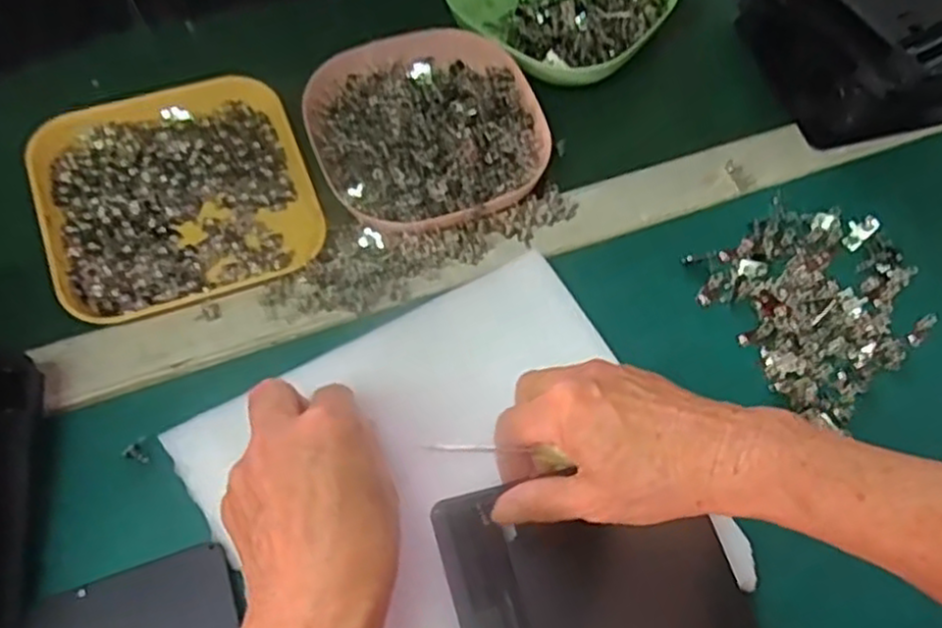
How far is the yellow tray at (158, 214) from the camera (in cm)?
43.5
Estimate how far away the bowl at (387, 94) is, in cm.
45.5
